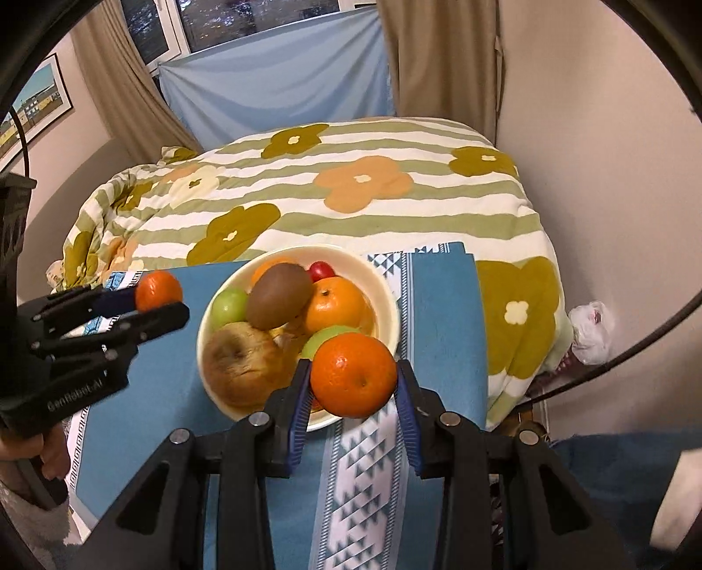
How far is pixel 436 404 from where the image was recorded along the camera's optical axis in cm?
8.5

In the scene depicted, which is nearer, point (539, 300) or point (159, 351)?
point (159, 351)

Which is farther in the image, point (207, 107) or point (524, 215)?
point (207, 107)

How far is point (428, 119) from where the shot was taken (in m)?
0.943

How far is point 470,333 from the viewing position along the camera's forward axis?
0.236 meters

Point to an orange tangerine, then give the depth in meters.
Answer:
[353, 374], 0.103 meters

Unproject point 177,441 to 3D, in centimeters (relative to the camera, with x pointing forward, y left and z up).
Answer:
(5.7, 5.0, -4.0)

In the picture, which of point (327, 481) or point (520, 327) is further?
point (520, 327)

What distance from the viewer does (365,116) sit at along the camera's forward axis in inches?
47.47

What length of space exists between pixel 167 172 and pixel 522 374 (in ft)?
5.230

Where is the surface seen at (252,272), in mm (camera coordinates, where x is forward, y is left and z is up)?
(291, 112, 31)

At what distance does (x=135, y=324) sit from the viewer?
112 mm

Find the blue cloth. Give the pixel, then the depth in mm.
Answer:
[443, 316], 252 mm

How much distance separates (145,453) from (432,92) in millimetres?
1490

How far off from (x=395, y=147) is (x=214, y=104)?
114.5 cm

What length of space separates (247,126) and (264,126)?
0.111m

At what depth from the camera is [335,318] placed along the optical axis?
0.220 meters

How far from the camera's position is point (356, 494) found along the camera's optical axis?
0.588 ft

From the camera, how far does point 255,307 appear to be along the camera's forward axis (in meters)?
0.208

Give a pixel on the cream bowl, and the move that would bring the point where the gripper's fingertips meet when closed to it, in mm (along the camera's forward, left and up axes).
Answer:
[391, 307], offset (103, -33, 30)

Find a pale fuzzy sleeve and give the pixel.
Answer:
(26, 518)
